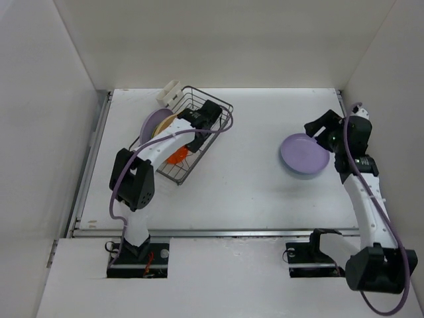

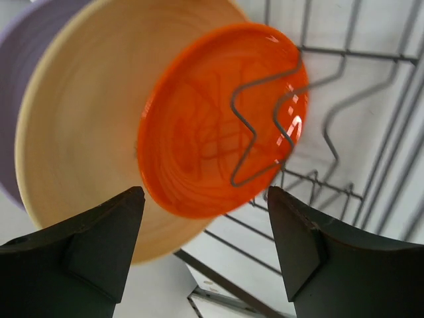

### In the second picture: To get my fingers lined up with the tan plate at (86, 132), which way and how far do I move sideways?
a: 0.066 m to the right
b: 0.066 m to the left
b

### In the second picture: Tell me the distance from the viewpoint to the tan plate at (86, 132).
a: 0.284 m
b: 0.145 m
b

